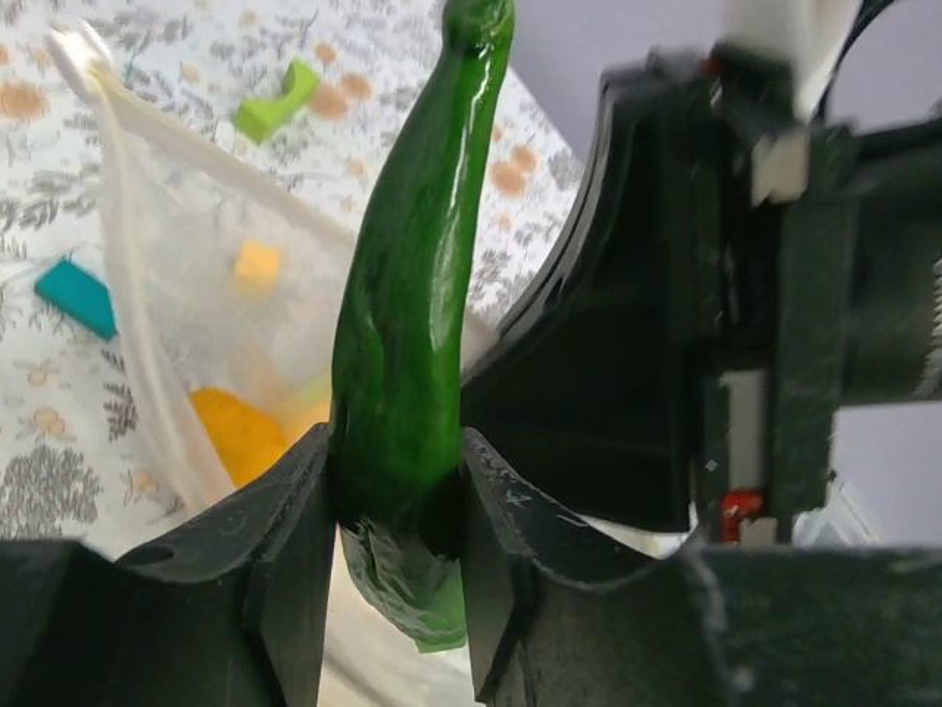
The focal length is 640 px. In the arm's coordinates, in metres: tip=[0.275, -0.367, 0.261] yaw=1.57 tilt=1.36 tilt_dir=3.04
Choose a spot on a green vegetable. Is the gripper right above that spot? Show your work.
Green vegetable: at (395, 442)
Going straight down, the gripper lands at: (197, 574)
Offset right in the picture ≈ -0.015 m, ignoring height (the point only appears right of the landing spot because of the viewpoint)
Offset up in the picture ≈ -0.013 m, ignoring height (the point only appears above the landing spot because of the viewpoint)
Picture right, in the arm's axes = (cos(yaw), sin(yaw)) = (cos(1.57), sin(1.57)) = (0.001, 1.000)
Picture up, in the arm's axes = (-sin(yaw), cos(yaw)) = (-1.000, 0.001)
Move = offset right · picture right + offset up · picture up = -0.015 · (0.001, 1.000) + (-0.013) · (-1.000, 0.001) = (0.013, -0.015) m
Goal = tip + move = (0.275, -0.367) + (0.013, -0.015) = (0.288, -0.382) m
Distance to move = √(0.013² + (-0.015)²) = 0.01985 m
Lined up (within 0.02 m)? 0.01985 < 0.02, so yes
